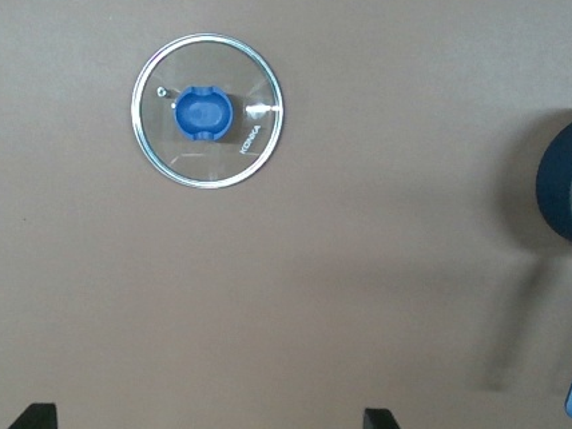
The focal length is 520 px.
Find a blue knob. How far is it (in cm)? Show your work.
Location: (202, 108)
Opposite edges: (174, 114), (233, 114)
Size in pixels = 233 - 174 = 59 px
Real size ~ 6.2 cm
Depth = focal length * real size / size in pixels = 520 * 6.2 / 59 = 54.6 cm
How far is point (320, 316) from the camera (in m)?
0.649
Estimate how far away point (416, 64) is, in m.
0.577
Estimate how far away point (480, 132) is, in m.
0.590
